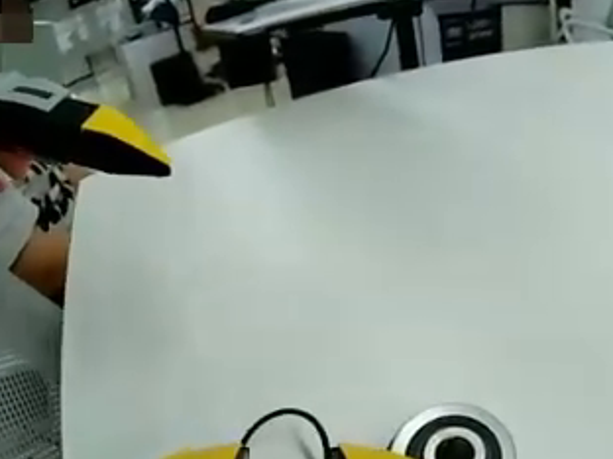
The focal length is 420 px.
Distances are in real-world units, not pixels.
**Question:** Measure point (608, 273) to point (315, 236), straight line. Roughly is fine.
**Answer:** My estimate is 172 mm.

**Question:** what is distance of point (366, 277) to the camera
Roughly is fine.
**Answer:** Approximately 213 mm.

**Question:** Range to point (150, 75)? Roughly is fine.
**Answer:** Depth: 3059 mm.

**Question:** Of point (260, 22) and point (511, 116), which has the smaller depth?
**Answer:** It looks like point (511, 116) is nearer.

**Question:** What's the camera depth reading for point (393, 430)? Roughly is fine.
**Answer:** Depth: 141 mm.

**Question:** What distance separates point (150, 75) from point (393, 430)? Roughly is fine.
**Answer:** Approximately 3460 mm.

